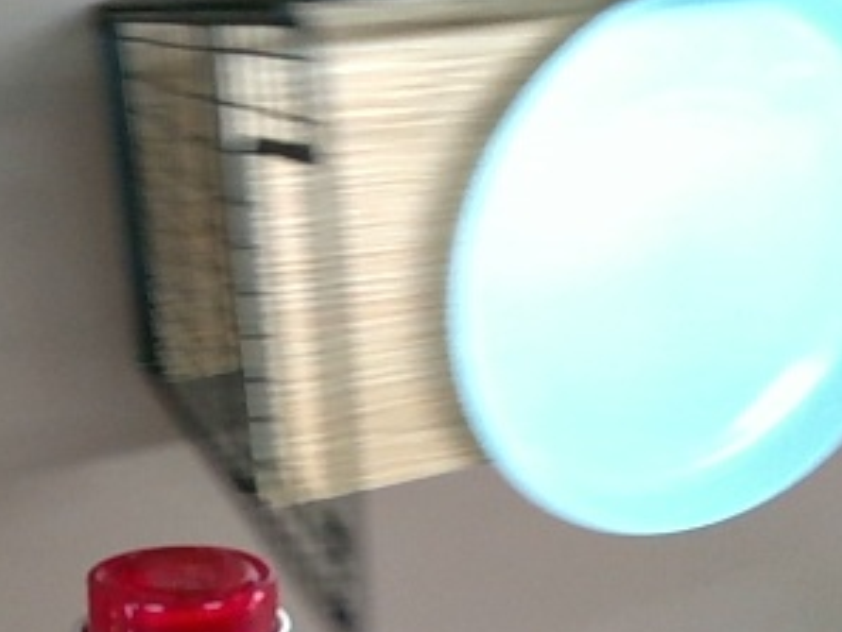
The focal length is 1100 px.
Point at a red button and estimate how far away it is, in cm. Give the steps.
Position in the image: (185, 602)
Edges: (89, 607), (276, 607)
Apparent size = 276 - 89 = 187 px
Actual size ≈ 2.2 cm
Distance from the camera = focal length × actual size / apparent size = 1100 × 2.2 / 187 = 12.9 cm
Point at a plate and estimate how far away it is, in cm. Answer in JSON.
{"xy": [701, 233], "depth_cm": 36.4}
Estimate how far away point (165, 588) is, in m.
0.130
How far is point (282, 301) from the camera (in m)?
0.325
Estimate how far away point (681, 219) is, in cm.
36.0
